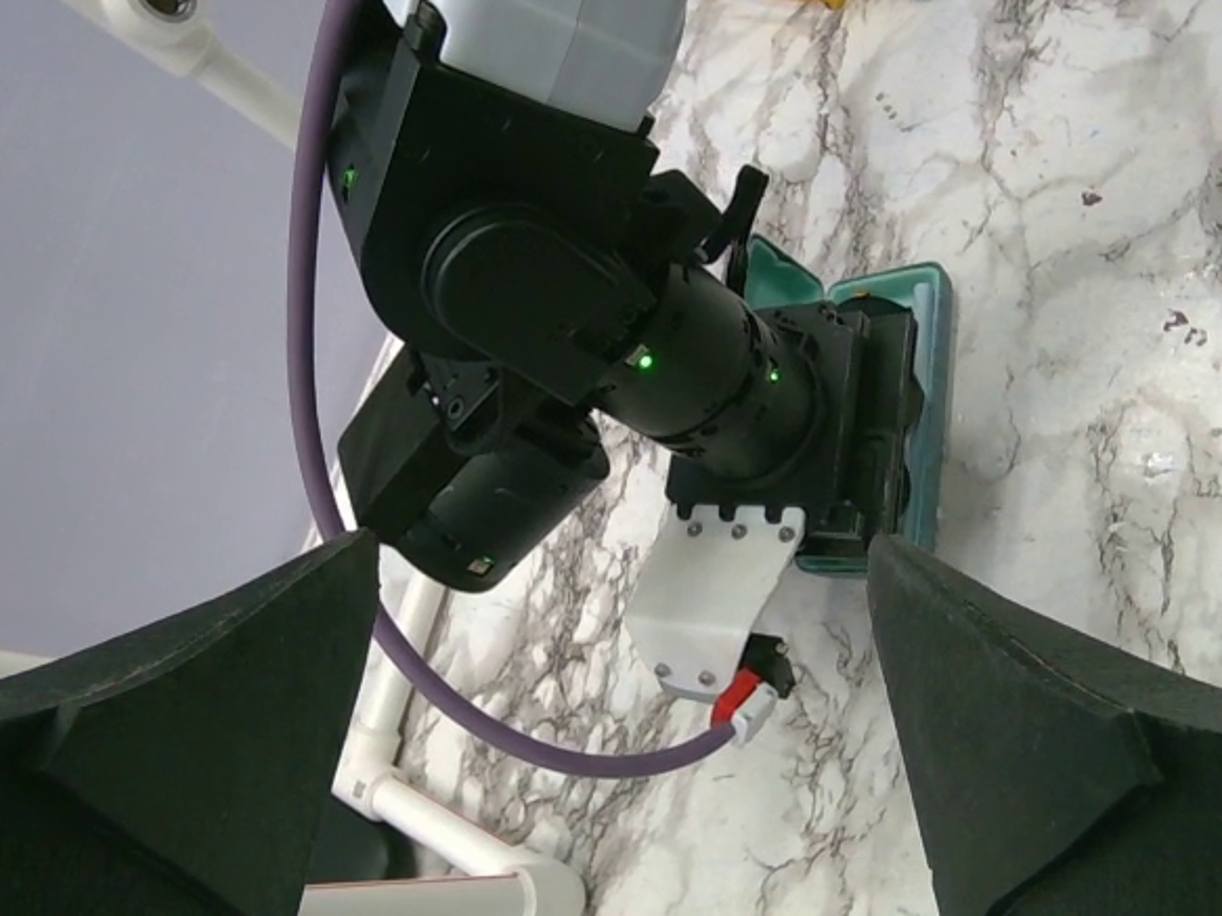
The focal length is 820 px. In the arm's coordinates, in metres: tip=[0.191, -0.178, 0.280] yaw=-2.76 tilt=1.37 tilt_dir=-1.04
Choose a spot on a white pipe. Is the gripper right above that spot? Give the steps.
White pipe: at (468, 906)
Where the gripper would land: (1020, 716)
Gap right in the picture ≈ -0.236 m
Gap up in the picture ≈ -0.073 m
Picture right, in the arm's axes = (cos(yaw), sin(yaw)) = (cos(-2.76), sin(-2.76)) = (-0.928, -0.372)
Picture up, in the arm's axes = (-sin(yaw), cos(yaw)) = (0.372, -0.928)
Move = gap right × picture right + gap up × picture up = -0.236 × (-0.928, -0.372) + (-0.073) × (0.372, -0.928) = (0.192, 0.156) m
New position = tip + move = (0.191, -0.178) + (0.192, 0.156) = (0.383, -0.022) m
Distance to move = √(0.192² + 0.156²) = 0.247 m
Lined up (within 0.02 m)? 0.247 ≥ 0.02, so no
